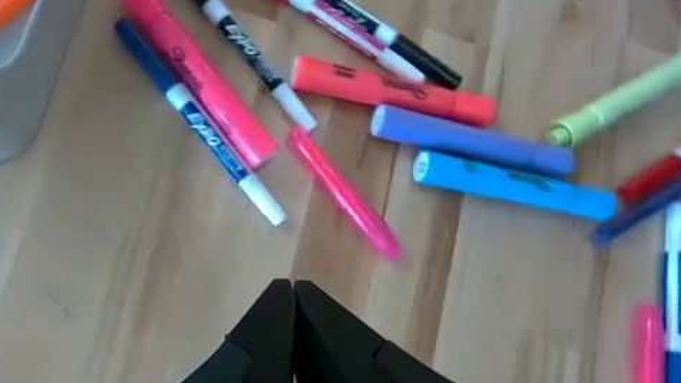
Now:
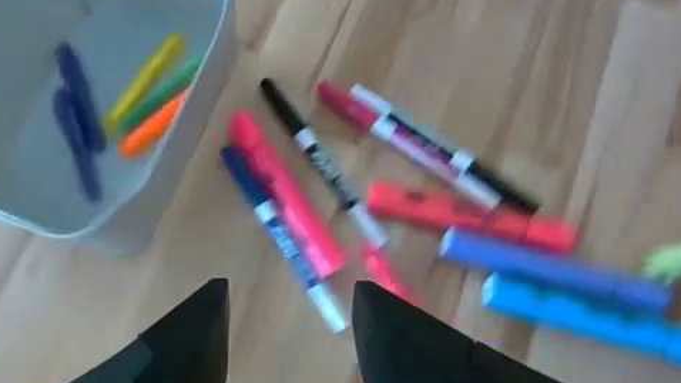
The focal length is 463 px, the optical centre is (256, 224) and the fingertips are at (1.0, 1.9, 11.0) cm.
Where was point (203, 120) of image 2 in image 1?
out of view
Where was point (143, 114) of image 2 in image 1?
out of view
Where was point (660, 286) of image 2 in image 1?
[566, 151]
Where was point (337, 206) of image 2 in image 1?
[258, 88]
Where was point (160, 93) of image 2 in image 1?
out of view
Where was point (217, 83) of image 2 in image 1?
out of view
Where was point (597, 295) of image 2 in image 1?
[516, 165]
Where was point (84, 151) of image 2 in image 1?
out of view
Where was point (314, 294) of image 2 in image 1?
[244, 185]
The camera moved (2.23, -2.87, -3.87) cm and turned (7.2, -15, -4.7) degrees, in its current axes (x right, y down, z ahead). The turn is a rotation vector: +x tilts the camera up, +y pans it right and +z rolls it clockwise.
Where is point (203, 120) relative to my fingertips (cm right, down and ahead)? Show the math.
Match in image 1: out of view, so can't triangulate
Depth ≈ 30.3 cm
Right of the camera = (x - centre x) · depth / focal length = (203 - 256) · 30.3 / 463 = -3.5 cm
Down from the camera = (y - centre y) · depth / focal length = (120 - 224) · 30.3 / 463 = -6.8 cm
From the fingertips = (right, down, depth) - fingertips = (-3.5, -6.8, 30.3) - (1.0, 1.9, 11.0) = (-4.5, -8.7, 19.3) cm
Between the fingers? no
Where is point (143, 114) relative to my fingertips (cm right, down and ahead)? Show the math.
Match in image 1: out of view, so can't triangulate
Depth ≈ 31.5 cm
Right of the camera = (x - centre x) · depth / focal length = (143 - 256) · 31.5 / 463 = -7.7 cm
Down from the camera = (y - centre y) · depth / focal length = (114 - 224) · 31.5 / 463 = -7.5 cm
From the fingertips = (right, down, depth) - fingertips = (-7.7, -7.5, 31.5) - (1.0, 1.9, 11.0) = (-8.7, -9.4, 20.5) cm
Between the fingers? no
